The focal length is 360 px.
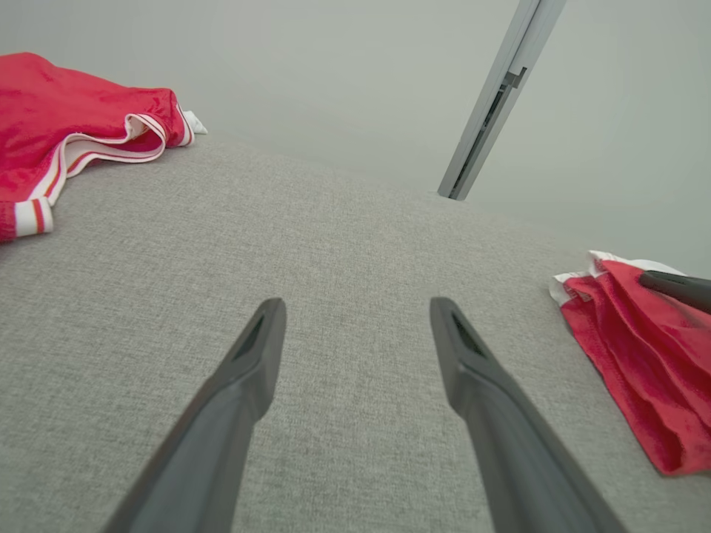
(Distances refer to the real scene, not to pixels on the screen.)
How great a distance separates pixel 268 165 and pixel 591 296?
0.303 m

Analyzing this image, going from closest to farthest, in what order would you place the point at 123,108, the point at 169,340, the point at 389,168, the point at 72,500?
the point at 72,500
the point at 169,340
the point at 123,108
the point at 389,168

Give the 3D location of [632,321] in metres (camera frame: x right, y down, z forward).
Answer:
(0.176, 0.035, 0.228)

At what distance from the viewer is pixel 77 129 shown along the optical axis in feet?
0.866

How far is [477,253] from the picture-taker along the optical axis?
315 mm

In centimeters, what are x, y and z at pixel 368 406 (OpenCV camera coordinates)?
(0.6, 6.6, 17.5)

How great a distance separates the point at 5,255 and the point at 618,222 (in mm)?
984

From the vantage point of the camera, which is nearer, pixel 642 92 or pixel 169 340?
pixel 169 340

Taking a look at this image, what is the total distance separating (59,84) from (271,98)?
0.413 meters

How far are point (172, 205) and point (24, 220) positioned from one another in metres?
0.083

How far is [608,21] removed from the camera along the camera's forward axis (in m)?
0.557

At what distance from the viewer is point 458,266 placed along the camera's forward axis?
28.9cm

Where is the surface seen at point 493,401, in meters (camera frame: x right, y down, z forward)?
(0.026, 0.026, 0.070)

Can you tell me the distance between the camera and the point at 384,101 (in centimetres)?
65.6

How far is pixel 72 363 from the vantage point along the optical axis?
15.5cm

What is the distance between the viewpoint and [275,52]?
2.003ft

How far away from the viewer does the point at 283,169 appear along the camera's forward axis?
0.365 m

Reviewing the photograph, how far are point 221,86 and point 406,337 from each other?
628mm

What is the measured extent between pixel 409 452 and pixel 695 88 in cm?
84.0

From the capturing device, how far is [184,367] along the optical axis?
166mm

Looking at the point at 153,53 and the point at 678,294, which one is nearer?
the point at 678,294

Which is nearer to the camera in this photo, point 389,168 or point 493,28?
point 493,28

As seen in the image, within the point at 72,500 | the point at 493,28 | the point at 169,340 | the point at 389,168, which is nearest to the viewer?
the point at 72,500
